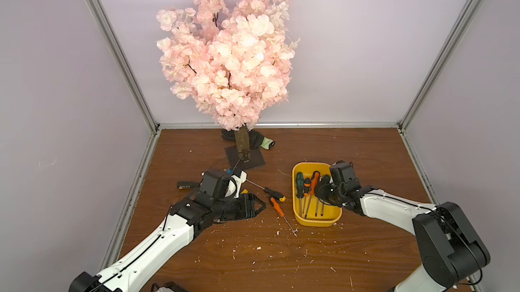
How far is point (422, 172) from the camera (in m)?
1.123
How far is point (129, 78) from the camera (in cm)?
103.8
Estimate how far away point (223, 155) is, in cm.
114.0
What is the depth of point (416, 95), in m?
1.120
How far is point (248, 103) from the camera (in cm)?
67.5
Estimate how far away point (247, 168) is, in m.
1.091
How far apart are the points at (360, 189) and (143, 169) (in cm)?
88.2
